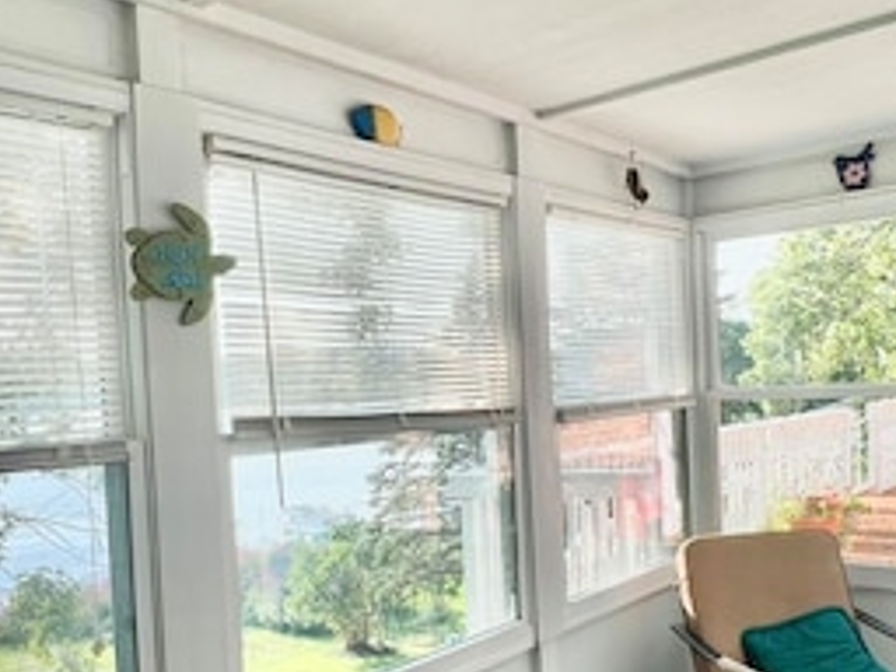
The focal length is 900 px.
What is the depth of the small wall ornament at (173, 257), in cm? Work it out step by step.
Endpoints: (125, 232), (217, 282)
True size ≈ 22.0 cm
Size in the image = √((217 − 125)² + (282 − 232)²) = 105 px
Distance = focal length × true size ÷ size in the image = 900 × 22.0 ÷ 105 = 188.6 cm
